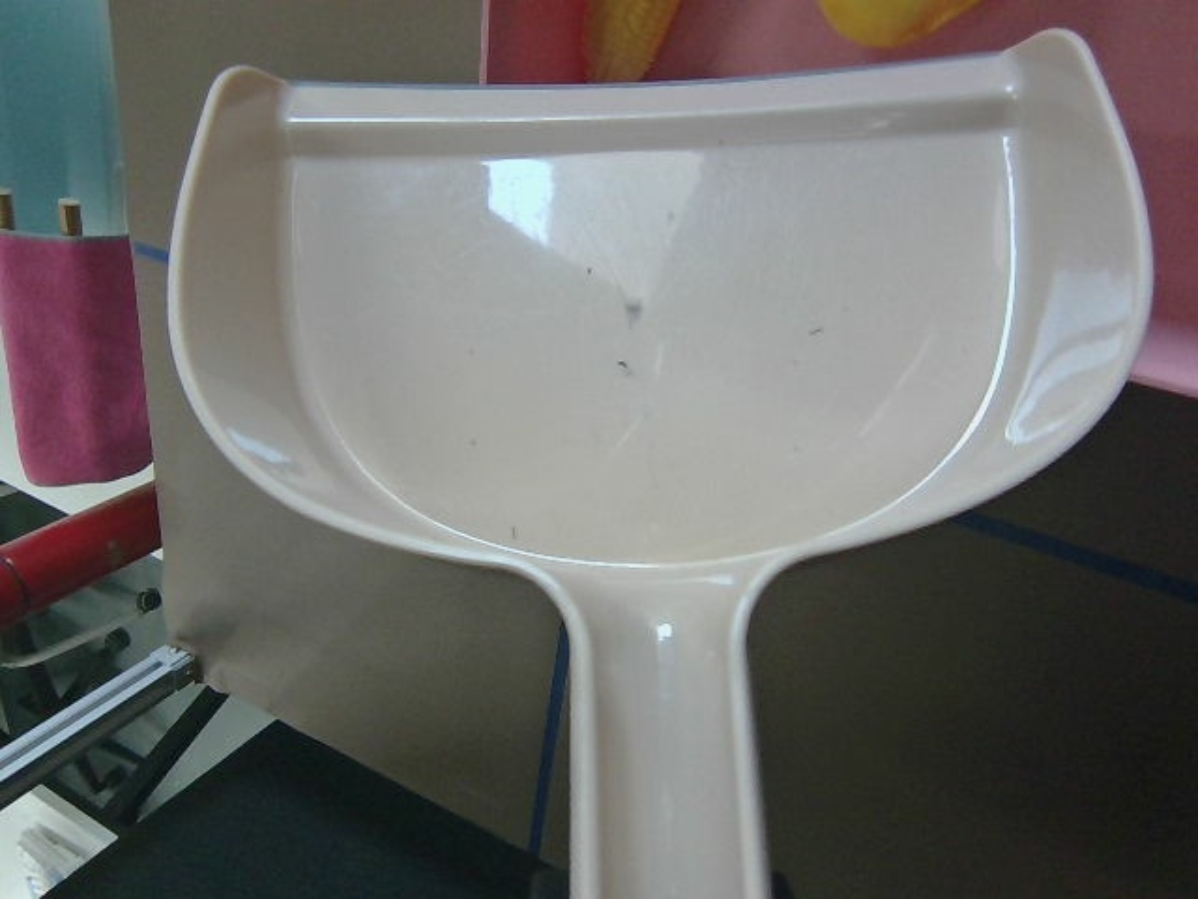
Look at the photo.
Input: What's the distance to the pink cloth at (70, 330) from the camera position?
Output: 27.8 inches
